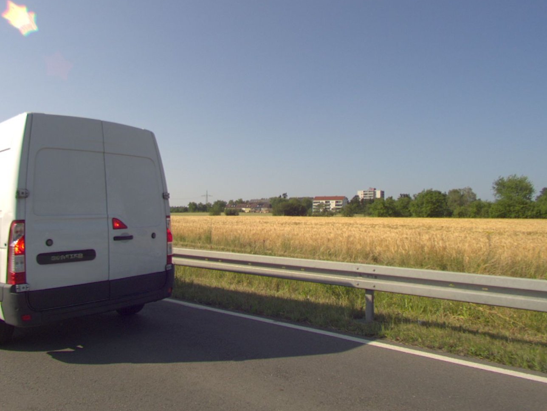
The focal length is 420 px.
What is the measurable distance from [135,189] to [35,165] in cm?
111

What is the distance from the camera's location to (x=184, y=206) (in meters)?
3.67

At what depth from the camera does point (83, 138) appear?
310cm

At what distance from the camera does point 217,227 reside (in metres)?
3.95

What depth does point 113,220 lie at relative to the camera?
316 cm

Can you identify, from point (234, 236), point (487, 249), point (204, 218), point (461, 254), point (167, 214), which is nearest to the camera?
point (167, 214)

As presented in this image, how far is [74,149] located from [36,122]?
0.84 m

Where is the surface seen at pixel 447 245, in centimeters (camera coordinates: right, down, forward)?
(546, 123, 1397)

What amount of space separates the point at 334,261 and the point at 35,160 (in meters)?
3.78

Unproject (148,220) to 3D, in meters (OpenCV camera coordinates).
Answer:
(-1.02, 0.12, 3.39)

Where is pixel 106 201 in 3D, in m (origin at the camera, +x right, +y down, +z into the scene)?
(-1.27, -0.03, 3.12)

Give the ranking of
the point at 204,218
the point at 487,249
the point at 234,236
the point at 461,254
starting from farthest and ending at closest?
the point at 487,249 > the point at 461,254 > the point at 234,236 > the point at 204,218

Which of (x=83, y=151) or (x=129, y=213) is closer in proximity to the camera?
(x=83, y=151)

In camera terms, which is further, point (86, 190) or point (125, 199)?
point (125, 199)

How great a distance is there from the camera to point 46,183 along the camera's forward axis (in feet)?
11.5

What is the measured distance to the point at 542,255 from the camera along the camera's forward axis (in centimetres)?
1137

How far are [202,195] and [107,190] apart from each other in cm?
97

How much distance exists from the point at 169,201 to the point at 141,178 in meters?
0.32

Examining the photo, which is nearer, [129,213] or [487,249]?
[129,213]

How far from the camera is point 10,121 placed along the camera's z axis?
4233 mm

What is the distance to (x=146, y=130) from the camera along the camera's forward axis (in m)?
3.44

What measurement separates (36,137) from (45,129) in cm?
12

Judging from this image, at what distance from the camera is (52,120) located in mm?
3563
